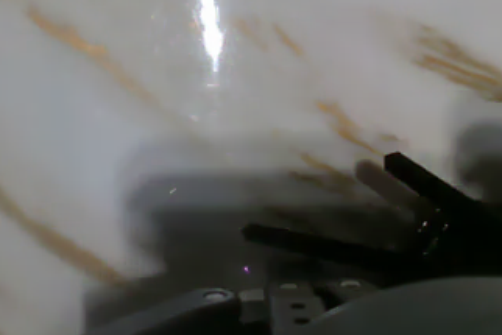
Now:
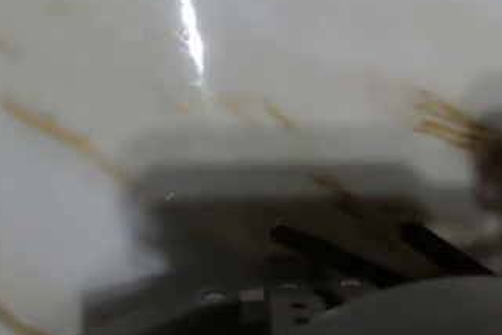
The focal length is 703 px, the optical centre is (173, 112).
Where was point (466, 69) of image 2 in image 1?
[470, 10]
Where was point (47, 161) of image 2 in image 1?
[65, 69]
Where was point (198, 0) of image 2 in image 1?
out of view
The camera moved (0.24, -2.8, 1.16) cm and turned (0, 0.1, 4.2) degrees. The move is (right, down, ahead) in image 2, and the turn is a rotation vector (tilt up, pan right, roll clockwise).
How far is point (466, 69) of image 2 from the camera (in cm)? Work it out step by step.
Match in image 1: (470, 10)
Lens distortion: small
Corrected for the turn = (470, 10) rotated by (0, -0.1, -4.2) degrees = (460, -11)
Disparity in y = -11 - 69 = -80 px
Pixels from centre = -11 - 112 = -123 px
Depth = (focal length · move down - pixels from centre · move ahead) / disparity = (703 · (-2.8) - (-123) · 1.16) / (-80) = (-1968.4 - (-142.68)) / (-80) = -1825.72 / (-80) = 22.8 cm
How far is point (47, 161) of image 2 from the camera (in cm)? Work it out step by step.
Match in image 1: (65, 69)
Lens distortion: small
Corrected for the turn = (65, 69) rotated by (0, -0.1, -4.2) degrees = (61, 77)
Disparity in y = 77 - 161 = -84 px
Pixels from centre = 77 - 112 = -35 px
Depth = (focal length · move down - pixels from centre · move ahead) / disparity = (703 · (-2.8) - (-35) · 1.16) / (-84) = (-1968.4 - (-40.6)) / (-84) = -1927.8 / (-84) = 22.9 cm
